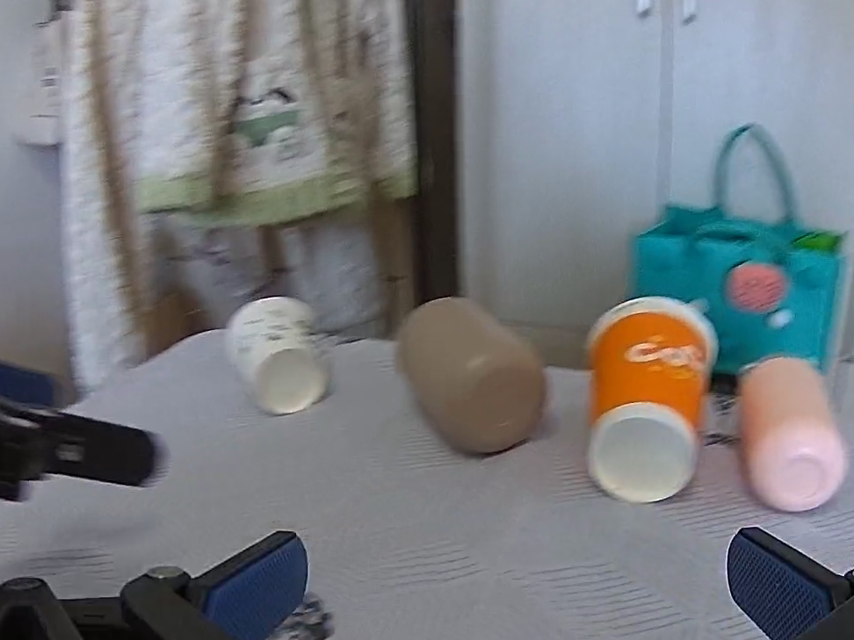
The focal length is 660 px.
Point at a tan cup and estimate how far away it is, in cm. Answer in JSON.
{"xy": [474, 376], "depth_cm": 38.2}
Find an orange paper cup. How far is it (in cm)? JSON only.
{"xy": [650, 348], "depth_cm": 39.5}
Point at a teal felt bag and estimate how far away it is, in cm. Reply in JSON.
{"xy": [768, 285], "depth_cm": 83.0}
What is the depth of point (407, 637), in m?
0.27
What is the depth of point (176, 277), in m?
1.51
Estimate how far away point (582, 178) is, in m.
1.05
